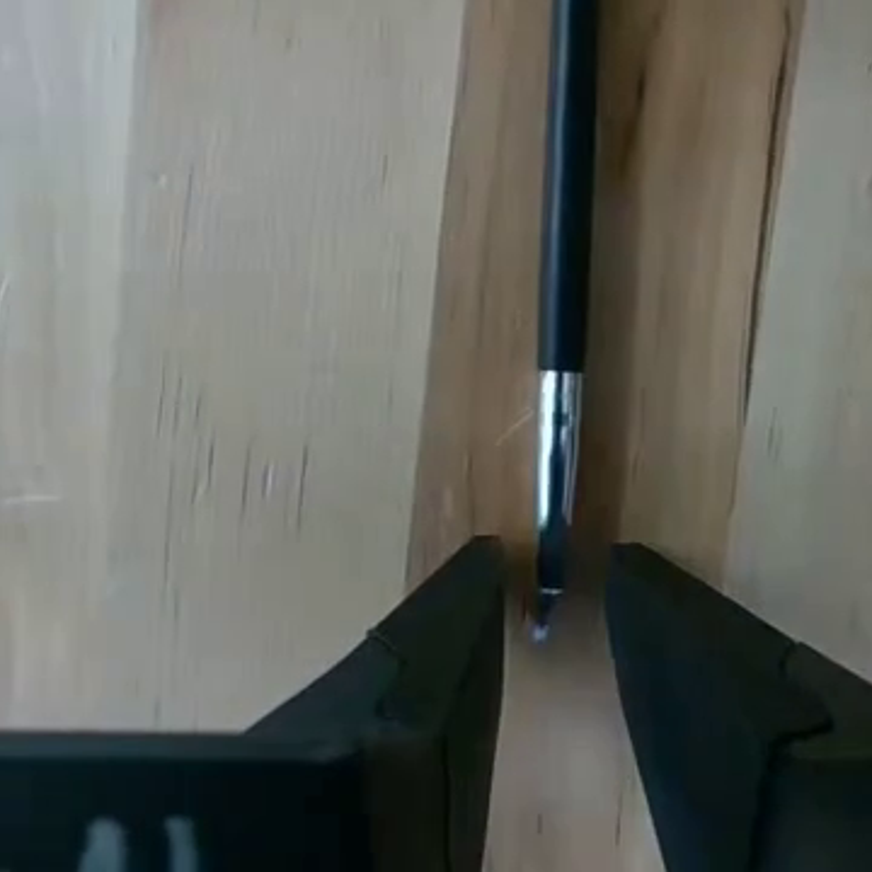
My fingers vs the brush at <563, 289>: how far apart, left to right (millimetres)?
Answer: 2mm to the left.
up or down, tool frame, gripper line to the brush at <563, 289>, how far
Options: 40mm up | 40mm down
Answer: 40mm up
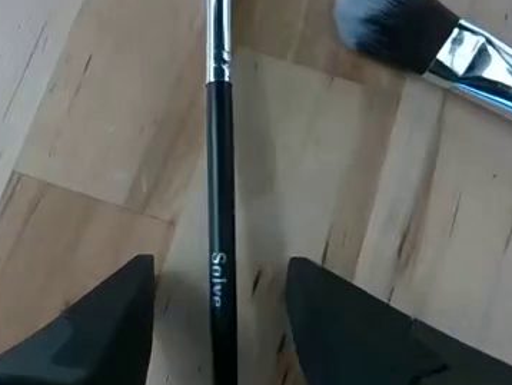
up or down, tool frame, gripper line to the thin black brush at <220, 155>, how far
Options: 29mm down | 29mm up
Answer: 29mm up
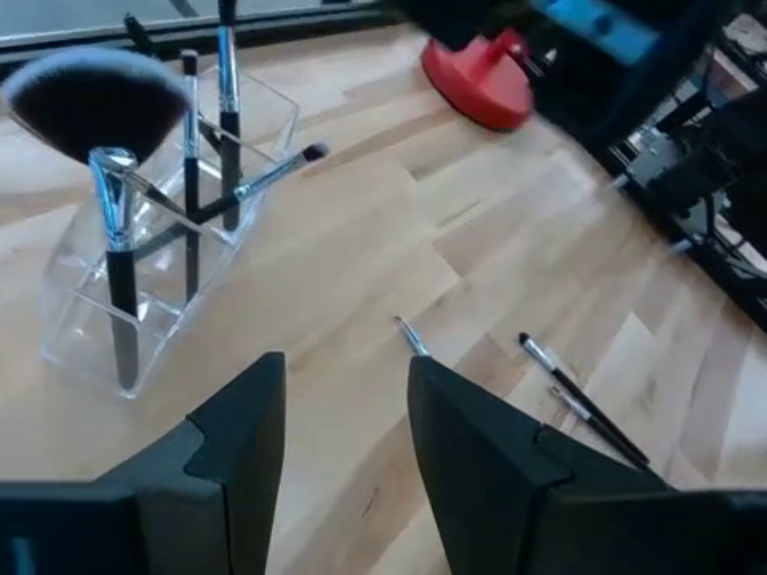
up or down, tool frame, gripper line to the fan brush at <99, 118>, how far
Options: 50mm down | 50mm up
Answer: 50mm up
